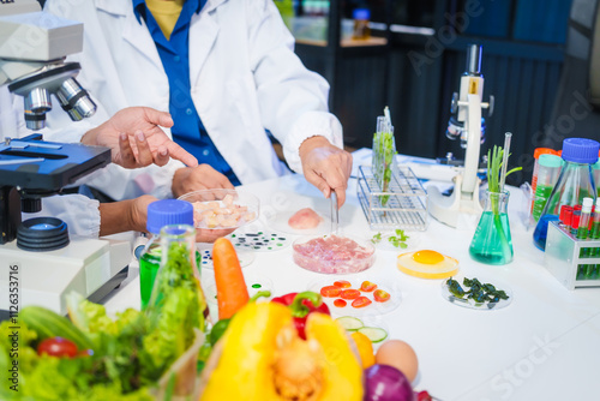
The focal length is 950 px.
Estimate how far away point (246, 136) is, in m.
1.726
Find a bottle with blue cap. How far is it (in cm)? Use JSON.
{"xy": [154, 244], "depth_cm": 103.4}
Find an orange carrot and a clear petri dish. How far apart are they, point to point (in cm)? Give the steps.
Orange carrot: at (228, 279), depth ≈ 103.2 cm
Clear petri dish: at (333, 253), depth ≈ 124.9 cm
Offset in the image plane ≈ 12.2 cm
Depth offset = 124.9 - 103.2 = 21.7 cm
Straight-line distance = √(offset in the image plane² + depth offset²) = √(12.2² + 21.7²) = 24.9 cm
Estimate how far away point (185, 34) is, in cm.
165.9
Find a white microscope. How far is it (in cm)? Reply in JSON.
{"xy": [471, 141], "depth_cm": 139.6}
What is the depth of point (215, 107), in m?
1.683
